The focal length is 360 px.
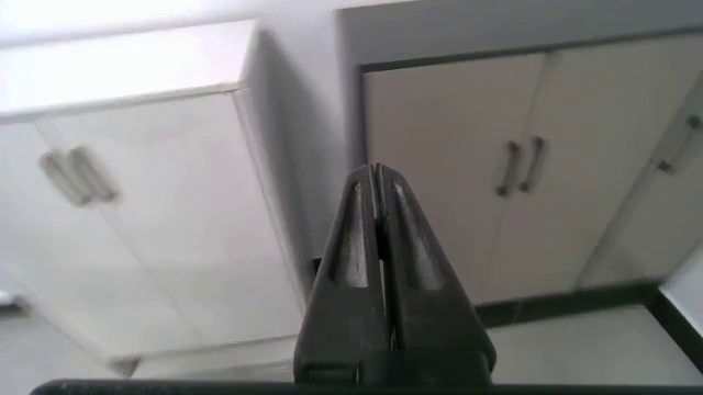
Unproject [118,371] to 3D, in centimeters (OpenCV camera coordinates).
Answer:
(-65.5, 50.0, 101.0)

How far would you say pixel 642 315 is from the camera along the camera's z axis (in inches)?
43.55

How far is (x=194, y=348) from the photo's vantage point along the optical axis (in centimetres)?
106.5

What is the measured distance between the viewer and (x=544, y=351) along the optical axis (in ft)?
3.429

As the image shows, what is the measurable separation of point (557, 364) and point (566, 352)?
0.050 metres

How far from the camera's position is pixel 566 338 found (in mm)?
1066

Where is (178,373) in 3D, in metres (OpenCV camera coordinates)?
(-0.470, 0.493, 0.984)

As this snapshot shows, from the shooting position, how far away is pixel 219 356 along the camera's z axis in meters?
1.046

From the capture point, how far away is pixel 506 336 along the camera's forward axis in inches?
42.24

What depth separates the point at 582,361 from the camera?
102.7 cm

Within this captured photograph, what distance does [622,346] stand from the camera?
3.447 feet

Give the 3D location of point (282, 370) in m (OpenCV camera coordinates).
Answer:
(-0.187, 0.496, 1.013)

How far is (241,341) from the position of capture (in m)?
1.075
